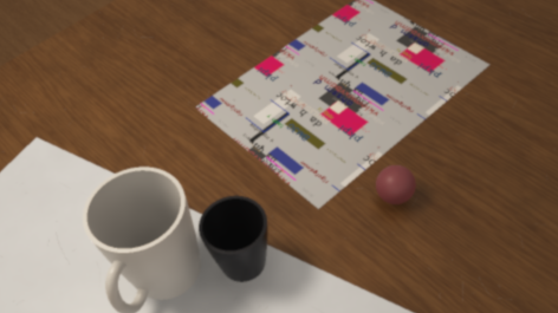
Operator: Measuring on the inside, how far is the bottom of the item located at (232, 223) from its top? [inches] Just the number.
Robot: 3
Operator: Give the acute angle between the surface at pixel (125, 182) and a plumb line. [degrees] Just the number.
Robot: 2
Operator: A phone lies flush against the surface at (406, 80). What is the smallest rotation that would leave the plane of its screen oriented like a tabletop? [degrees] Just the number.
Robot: 0
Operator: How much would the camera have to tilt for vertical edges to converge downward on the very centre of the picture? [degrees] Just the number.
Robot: 39
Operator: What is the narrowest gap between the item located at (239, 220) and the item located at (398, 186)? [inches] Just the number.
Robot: 5
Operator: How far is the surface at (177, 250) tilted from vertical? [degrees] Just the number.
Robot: 3
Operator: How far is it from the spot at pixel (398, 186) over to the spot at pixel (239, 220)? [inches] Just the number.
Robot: 6
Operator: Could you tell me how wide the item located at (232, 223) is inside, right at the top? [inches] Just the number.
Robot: 2
